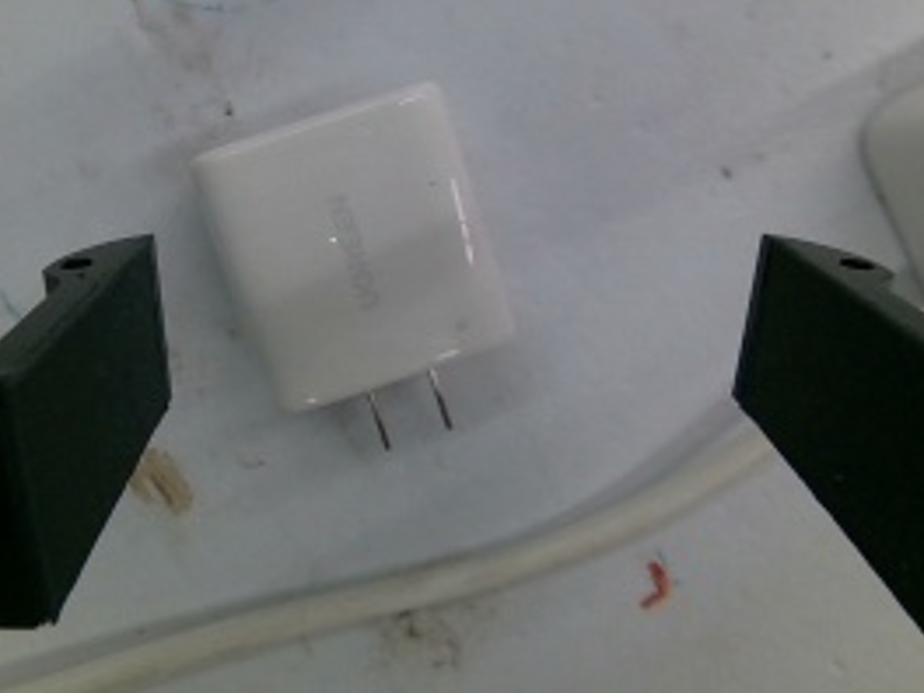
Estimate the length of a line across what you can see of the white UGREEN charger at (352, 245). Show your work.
Actual size ≈ 5.2 cm
Edge pixels: (312, 121), (395, 378)
Size in pixels = √((395 − 312)² + (378 − 121)²) = 270 px
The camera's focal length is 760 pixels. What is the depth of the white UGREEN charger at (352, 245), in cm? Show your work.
Distance = focal length × actual size / size in pixels = 760 × 5.2 / 270 = 14.6 cm
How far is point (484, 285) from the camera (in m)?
0.15
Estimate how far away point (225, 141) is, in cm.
15.6
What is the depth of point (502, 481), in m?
0.17
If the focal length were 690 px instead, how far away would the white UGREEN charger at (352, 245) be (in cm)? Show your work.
Distance = focal length × actual size / size in pixels = 690 × 5.2 / 270 = 13.3 cm
